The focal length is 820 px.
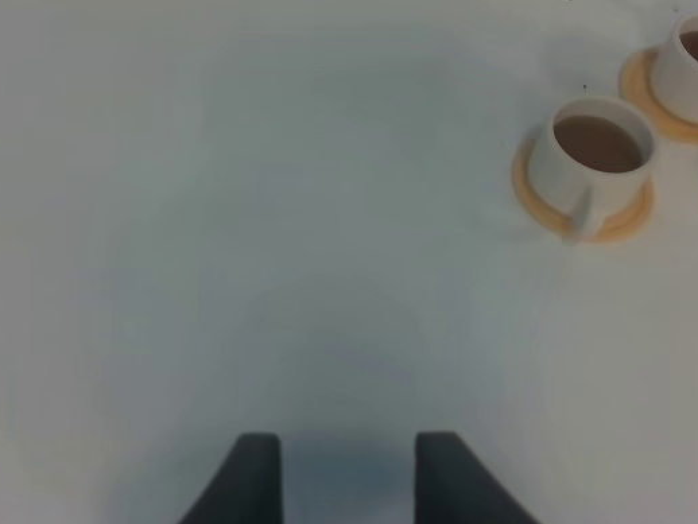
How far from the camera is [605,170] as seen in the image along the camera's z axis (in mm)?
486

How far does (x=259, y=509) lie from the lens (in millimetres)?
96

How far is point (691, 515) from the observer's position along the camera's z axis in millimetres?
390

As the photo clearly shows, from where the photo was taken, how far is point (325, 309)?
1.458 feet

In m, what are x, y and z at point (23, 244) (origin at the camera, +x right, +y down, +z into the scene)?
(-0.184, -0.010, 0.461)

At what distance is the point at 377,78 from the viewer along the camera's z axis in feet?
1.844

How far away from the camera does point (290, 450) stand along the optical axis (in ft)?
1.305

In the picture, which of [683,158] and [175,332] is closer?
[175,332]

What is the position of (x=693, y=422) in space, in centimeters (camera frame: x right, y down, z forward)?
(17.2, 8.0, 42.1)

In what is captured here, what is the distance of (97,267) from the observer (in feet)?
1.489

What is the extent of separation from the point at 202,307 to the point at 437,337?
0.127 m

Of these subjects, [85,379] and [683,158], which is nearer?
[85,379]

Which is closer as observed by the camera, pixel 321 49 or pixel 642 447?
pixel 642 447

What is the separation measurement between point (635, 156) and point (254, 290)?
23.3cm

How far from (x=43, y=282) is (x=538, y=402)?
0.886 feet

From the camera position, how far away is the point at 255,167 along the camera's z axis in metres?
0.505

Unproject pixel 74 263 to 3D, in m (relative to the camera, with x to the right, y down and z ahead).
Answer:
(-0.153, 0.001, 0.455)

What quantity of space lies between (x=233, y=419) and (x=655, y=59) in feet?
1.242

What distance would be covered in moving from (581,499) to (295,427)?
0.452ft

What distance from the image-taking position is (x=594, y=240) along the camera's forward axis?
19.15 inches

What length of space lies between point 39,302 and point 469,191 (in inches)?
10.12
